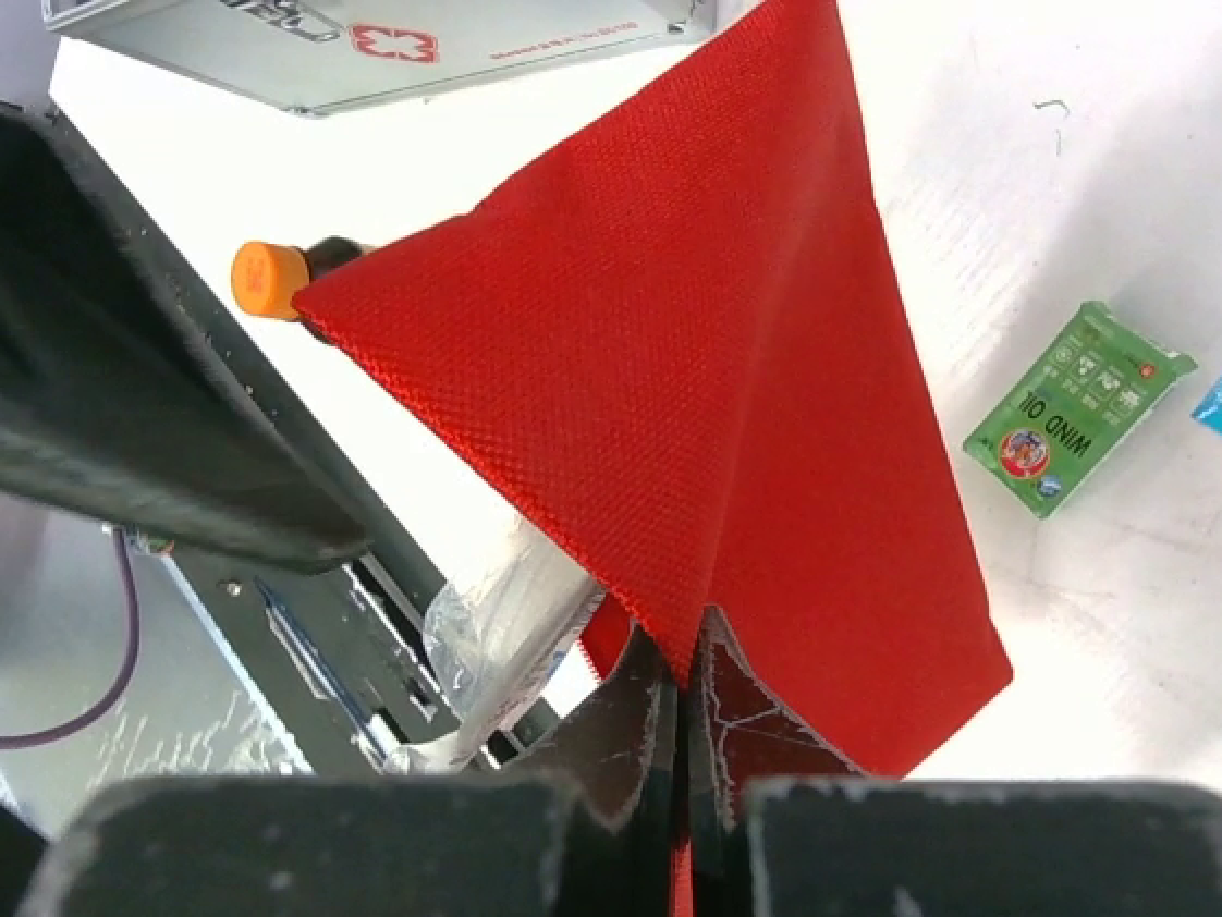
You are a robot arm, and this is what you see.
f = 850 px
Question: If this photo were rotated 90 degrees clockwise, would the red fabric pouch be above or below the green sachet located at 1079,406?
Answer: above

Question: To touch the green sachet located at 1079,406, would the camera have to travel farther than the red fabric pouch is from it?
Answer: yes

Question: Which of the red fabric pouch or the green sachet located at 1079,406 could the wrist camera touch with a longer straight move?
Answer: the green sachet

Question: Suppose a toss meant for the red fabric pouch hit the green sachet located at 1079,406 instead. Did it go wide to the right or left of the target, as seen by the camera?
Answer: right

